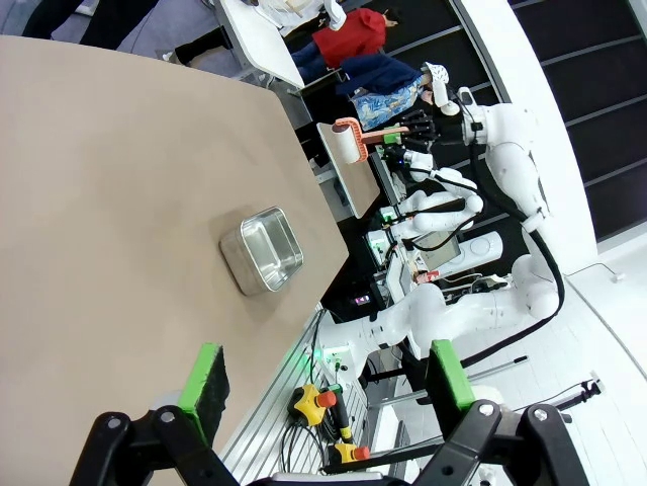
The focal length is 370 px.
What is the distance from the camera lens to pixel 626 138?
3.518 metres

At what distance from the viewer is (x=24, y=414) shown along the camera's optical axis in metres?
0.213

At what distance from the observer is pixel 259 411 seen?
2.422 feet

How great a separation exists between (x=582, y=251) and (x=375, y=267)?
3.713 metres

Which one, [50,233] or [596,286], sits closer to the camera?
[50,233]

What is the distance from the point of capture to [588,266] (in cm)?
395.1

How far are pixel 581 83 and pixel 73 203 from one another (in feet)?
16.970

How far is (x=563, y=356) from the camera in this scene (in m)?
2.913

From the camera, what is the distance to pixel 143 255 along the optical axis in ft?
1.383

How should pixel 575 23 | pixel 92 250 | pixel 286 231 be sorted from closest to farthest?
pixel 92 250
pixel 286 231
pixel 575 23

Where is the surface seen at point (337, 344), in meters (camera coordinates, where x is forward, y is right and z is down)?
(1.072, 0.043, 0.286)

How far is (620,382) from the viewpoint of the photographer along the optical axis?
221.1 cm

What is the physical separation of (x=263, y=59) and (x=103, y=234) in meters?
1.041

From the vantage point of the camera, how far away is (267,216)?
2.251ft

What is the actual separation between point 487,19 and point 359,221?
339.0 centimetres

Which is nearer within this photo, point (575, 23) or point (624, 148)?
point (575, 23)

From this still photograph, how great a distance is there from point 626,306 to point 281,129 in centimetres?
390.9

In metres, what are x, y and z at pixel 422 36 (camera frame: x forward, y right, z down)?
(3.913, 1.228, -2.615)

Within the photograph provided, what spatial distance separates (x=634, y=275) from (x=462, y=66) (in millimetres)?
3298

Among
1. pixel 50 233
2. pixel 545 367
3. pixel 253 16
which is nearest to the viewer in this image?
pixel 50 233

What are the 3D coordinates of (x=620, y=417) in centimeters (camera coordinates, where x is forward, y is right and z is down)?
(193.9, 230.3, 130.6)

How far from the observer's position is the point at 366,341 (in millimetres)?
1054

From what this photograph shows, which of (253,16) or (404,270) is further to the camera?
(404,270)
